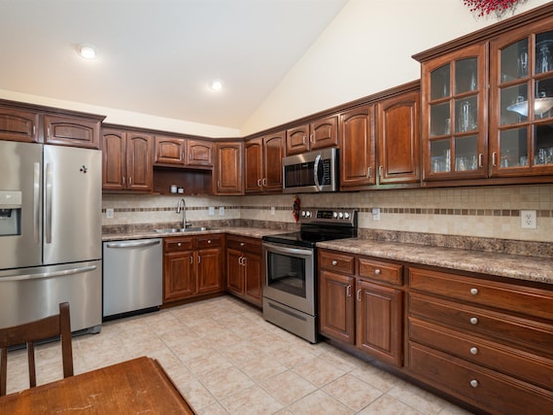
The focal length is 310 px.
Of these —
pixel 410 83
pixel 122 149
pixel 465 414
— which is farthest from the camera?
pixel 122 149

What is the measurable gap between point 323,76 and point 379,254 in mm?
2334

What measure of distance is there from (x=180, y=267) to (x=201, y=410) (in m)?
2.07

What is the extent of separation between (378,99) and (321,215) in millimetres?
1407

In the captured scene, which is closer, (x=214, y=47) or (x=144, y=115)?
(x=214, y=47)

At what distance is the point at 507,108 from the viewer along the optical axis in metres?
1.89

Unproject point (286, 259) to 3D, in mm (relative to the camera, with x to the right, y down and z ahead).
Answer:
(99, 528, 3177)

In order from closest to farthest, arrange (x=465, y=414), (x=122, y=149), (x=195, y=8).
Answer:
(x=465, y=414)
(x=195, y=8)
(x=122, y=149)

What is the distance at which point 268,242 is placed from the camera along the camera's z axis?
11.1 feet

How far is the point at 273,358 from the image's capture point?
2646 millimetres

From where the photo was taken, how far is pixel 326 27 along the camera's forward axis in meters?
3.58

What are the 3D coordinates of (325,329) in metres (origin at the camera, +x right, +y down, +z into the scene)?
(0.44, 1.10, 2.80)

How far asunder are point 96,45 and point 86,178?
52.2 inches

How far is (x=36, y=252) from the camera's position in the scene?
2.83 m

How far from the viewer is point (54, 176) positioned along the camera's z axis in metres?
2.91

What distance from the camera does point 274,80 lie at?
13.8 ft

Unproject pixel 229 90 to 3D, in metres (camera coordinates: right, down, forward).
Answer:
(-0.63, -1.58, 4.20)

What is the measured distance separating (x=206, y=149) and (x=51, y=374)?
3.03 m

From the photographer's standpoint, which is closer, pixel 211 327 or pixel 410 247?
pixel 410 247

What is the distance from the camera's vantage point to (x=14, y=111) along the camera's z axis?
9.13ft

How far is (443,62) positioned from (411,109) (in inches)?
15.7

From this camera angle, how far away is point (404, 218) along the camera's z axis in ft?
9.45

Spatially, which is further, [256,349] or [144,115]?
[144,115]
